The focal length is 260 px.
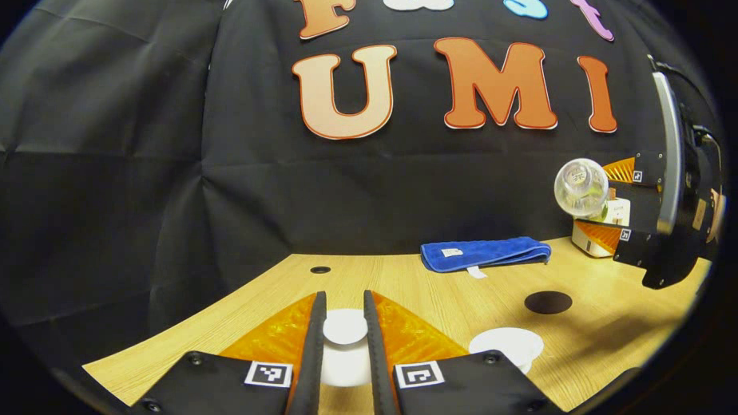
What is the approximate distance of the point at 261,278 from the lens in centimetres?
57.2

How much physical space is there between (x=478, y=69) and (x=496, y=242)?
1.828 feet

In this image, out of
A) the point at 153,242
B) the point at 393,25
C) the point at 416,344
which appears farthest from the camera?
the point at 393,25

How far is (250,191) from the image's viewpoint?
0.699m

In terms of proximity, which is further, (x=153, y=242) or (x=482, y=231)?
(x=482, y=231)

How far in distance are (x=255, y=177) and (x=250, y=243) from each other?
0.774 feet

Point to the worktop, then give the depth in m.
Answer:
[438, 294], 0.496 m

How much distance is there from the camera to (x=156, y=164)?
1.514 feet

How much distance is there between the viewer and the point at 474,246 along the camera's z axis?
67.6 cm

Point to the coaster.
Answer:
(548, 302)

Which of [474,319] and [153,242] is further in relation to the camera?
[153,242]

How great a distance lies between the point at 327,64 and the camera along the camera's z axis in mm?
629

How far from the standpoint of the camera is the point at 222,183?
664 mm

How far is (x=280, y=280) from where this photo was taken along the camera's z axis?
0.571 m

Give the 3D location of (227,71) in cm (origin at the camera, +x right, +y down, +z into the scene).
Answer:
(-44.3, -48.7, 61.0)

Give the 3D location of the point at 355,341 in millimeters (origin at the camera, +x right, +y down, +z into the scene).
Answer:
(-4, 69, 101)

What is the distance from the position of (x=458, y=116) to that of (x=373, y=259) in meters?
0.520

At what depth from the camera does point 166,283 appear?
1.573ft

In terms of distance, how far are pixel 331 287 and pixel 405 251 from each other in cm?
29.0
